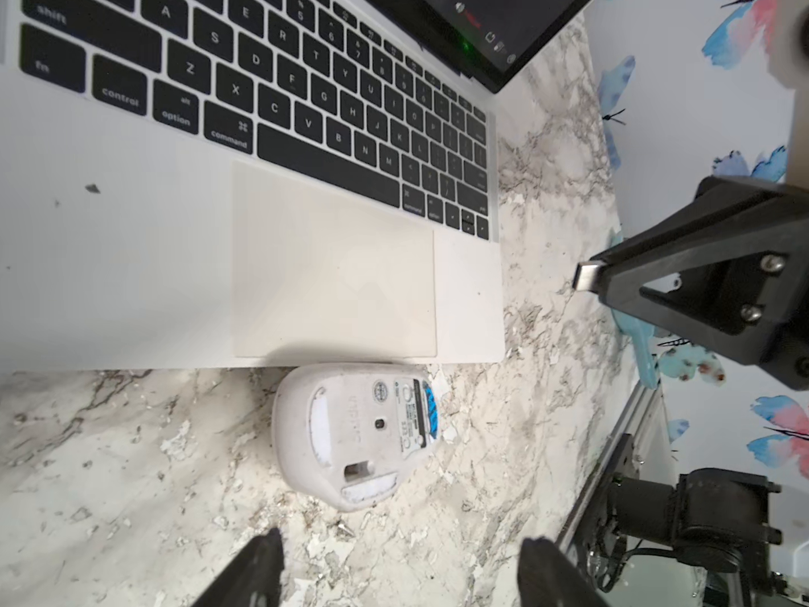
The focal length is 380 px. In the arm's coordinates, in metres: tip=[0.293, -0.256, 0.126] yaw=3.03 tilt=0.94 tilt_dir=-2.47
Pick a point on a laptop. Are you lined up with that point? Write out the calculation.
Laptop: pixel (85, 227)
Going straight down, the gripper lands at: (227, 482)
Gap right in the picture ≈ -0.060 m
Gap up in the picture ≈ 0.095 m
Picture right, in the arm's axes = (cos(yaw), sin(yaw)) = (cos(3.03), sin(3.03)) = (-0.994, 0.111)
Picture up, in the arm's axes = (-sin(yaw), cos(yaw)) = (-0.111, -0.994)
Move = gap right × picture right + gap up × picture up = -0.060 × (-0.994, 0.111) + 0.095 × (-0.111, -0.994) = (0.049, -0.101) m
New position = tip + move = (0.293, -0.256) + (0.049, -0.101) = (0.342, -0.357) m
Distance to move = √(0.049² + (-0.101)²) = 0.112 m
Lined up (within 0.02 m)? 0.112 ≥ 0.02, so no
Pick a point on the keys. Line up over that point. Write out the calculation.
Keys: pixel (262, 78)
Going straight down, the gripper lands at: (227, 482)
Gap right in the picture ≈ 0.001 m
Gap up in the picture ≈ 0.183 m
Picture right, in the arm's axes = (cos(yaw), sin(yaw)) = (cos(3.03), sin(3.03)) = (-0.994, 0.111)
Picture up, in the arm's axes = (-sin(yaw), cos(yaw)) = (-0.111, -0.994)
Move = gap right × picture right + gap up × picture up = 0.001 × (-0.994, 0.111) + 0.183 × (-0.111, -0.994) = (-0.021, -0.182) m
New position = tip + move = (0.293, -0.256) + (-0.021, -0.182) = (0.272, -0.438) m
Distance to move = √((-0.021)² + (-0.182)²) = 0.183 m
Lined up before moving (within 0.02 m)? 0.183 ≥ 0.02, so no
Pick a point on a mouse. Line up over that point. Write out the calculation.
Mouse: pixel (350, 434)
Going straight down, the gripper lands at: (227, 482)
Gap right in the picture ≈ 0.043 m
Gap up in the picture ≈ 0.020 m
Picture right, in the arm's axes = (cos(yaw), sin(yaw)) = (cos(3.03), sin(3.03)) = (-0.994, 0.111)
Picture up, in the arm's axes = (-sin(yaw), cos(yaw)) = (-0.111, -0.994)
Move = gap right × picture right + gap up × picture up = 0.043 × (-0.994, 0.111) + 0.020 × (-0.111, -0.994) = (-0.045, -0.015) m
New position = tip + move = (0.293, -0.256) + (-0.045, -0.015) = (0.248, -0.271) m
Distance to move = √((-0.045)² + (-0.015)²) = 0.047 m
Lined up before moving (within 0.02 m)? 0.047 ≥ 0.02, so no
